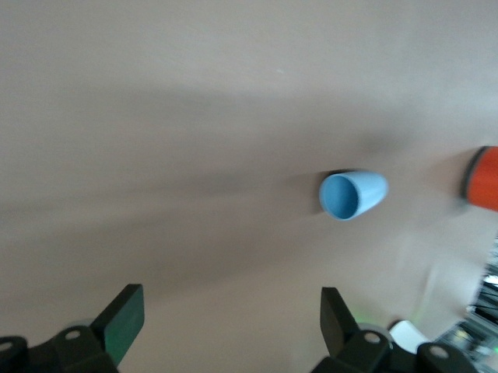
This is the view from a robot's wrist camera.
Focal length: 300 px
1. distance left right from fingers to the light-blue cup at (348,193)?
right: 6.9 in
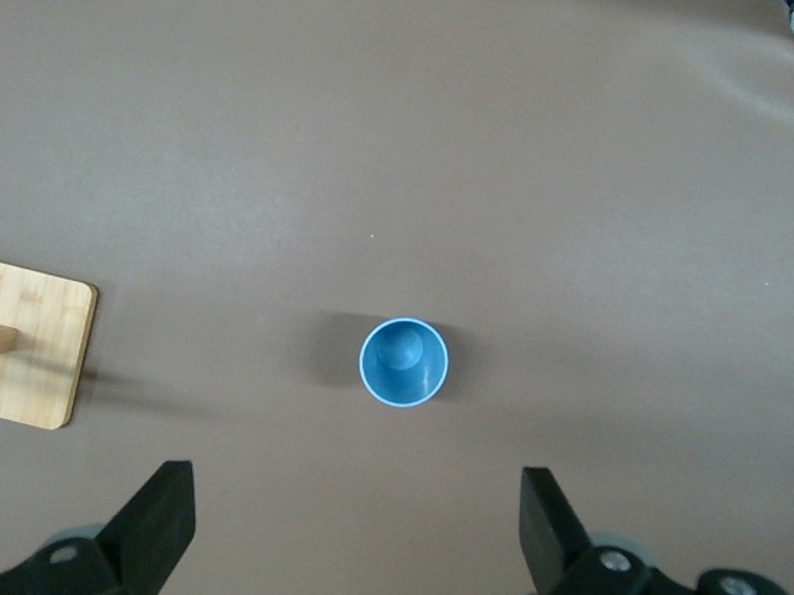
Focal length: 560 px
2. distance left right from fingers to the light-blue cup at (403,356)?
right: 0.8 in
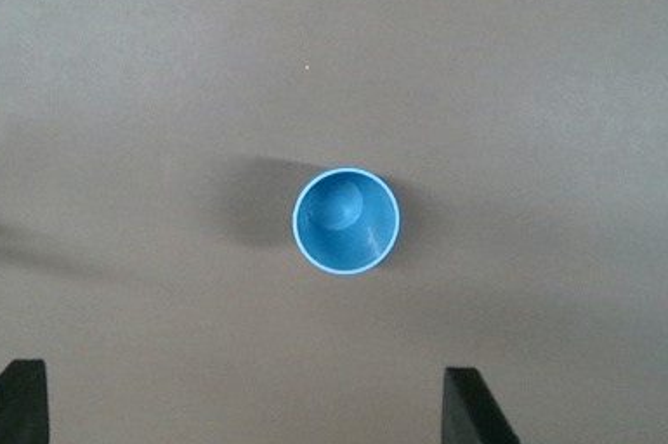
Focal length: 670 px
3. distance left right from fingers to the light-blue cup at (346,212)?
right: 2.4 in
